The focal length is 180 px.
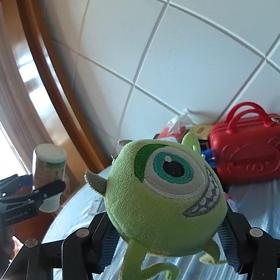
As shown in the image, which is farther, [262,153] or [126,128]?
[126,128]

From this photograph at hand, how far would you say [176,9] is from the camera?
56.3cm

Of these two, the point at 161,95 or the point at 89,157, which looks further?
the point at 89,157

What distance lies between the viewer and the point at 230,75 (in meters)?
0.600

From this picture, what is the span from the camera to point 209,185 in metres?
0.087

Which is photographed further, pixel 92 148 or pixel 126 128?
pixel 92 148

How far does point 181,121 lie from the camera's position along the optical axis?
74.7cm

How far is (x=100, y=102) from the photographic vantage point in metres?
1.058

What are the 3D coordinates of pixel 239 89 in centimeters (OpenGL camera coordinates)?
(37.1, 19.9, -60.9)

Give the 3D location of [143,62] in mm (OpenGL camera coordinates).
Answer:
(7, 344, -771)

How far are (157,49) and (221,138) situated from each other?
1.478 ft

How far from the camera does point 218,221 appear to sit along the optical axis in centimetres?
7.8

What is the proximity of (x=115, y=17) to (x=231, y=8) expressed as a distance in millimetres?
503

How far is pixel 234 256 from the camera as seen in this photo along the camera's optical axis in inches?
2.44

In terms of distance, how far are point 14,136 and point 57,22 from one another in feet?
3.744

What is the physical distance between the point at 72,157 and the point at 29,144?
75.0 cm

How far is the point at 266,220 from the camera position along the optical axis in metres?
0.441
